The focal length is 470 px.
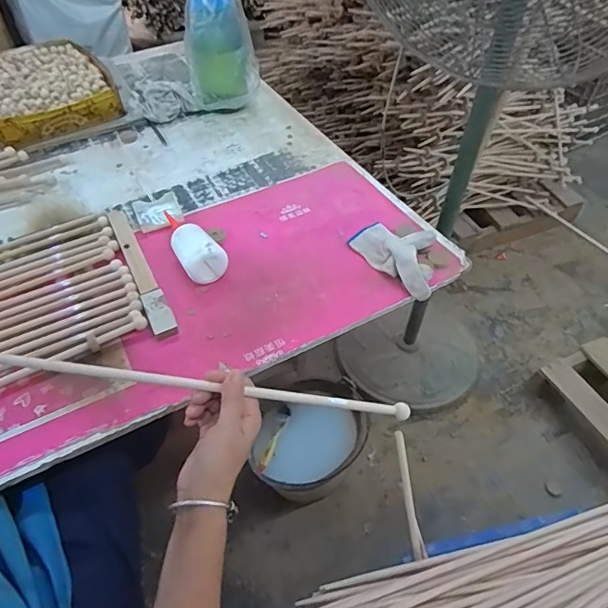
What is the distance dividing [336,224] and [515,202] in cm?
113.3

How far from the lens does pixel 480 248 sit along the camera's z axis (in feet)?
5.398

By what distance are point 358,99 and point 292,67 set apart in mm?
279

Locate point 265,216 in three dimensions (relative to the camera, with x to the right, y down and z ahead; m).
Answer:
(-0.067, -0.153, 0.818)

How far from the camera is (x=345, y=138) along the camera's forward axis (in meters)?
1.568

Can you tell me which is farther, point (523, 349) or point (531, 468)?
point (523, 349)

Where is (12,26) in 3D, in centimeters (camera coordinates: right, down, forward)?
(-139.9, -133.1, 221.1)

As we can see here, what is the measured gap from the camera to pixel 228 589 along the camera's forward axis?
3.318 feet

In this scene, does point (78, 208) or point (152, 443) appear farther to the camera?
point (78, 208)

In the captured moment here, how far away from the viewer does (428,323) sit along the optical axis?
143.3cm

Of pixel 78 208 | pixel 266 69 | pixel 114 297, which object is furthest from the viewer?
pixel 266 69

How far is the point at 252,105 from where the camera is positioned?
103.8cm

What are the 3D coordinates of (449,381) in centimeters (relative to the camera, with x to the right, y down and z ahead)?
(40.2, 21.4, 132.2)

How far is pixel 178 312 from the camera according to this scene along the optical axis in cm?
68.0

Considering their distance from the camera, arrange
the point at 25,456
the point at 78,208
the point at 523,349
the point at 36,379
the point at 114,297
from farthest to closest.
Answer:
1. the point at 523,349
2. the point at 78,208
3. the point at 114,297
4. the point at 36,379
5. the point at 25,456

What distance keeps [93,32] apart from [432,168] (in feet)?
6.231

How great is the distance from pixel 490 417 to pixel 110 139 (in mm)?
1145

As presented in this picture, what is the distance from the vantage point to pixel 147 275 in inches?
27.89

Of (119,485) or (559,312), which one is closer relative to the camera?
(119,485)

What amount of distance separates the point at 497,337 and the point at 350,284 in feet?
2.926

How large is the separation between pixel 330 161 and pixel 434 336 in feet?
2.304

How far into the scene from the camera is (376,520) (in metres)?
1.086

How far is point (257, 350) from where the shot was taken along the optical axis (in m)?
0.636
